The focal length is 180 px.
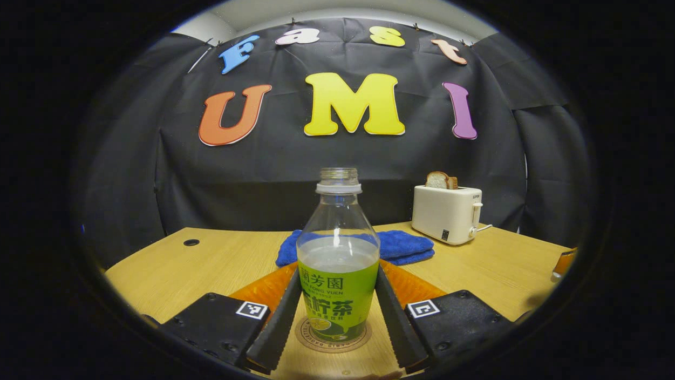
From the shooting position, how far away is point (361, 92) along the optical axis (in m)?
0.505

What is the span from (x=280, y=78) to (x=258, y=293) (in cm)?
71.1

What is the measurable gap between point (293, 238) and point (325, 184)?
0.325m

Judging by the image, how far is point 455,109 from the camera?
1.721 feet

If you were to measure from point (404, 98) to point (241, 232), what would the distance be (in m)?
0.779

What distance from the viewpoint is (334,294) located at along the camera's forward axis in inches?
3.57

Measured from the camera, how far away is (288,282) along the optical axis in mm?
98

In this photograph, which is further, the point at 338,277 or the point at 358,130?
the point at 358,130

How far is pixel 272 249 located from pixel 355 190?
364 millimetres

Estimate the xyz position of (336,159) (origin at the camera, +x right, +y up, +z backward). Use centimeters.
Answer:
(-0.3, 10.3, -50.7)

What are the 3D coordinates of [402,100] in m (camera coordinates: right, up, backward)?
(0.237, 0.370, -0.519)

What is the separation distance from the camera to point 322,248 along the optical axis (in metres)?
0.098

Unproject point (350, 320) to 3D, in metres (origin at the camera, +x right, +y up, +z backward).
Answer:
(0.011, -0.113, -0.096)

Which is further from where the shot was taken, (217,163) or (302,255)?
(217,163)

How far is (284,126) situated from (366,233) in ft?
1.659

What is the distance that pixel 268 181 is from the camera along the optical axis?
1.616 feet

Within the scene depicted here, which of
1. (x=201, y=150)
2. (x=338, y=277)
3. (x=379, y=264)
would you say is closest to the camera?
(x=338, y=277)

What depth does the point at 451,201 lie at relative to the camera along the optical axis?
346mm

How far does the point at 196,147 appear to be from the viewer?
1.509 ft

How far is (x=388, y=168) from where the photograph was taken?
1.705 ft

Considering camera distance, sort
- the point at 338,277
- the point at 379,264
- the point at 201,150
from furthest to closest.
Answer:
the point at 201,150 > the point at 379,264 > the point at 338,277

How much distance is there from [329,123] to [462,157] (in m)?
0.536

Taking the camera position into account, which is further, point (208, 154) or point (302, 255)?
point (208, 154)
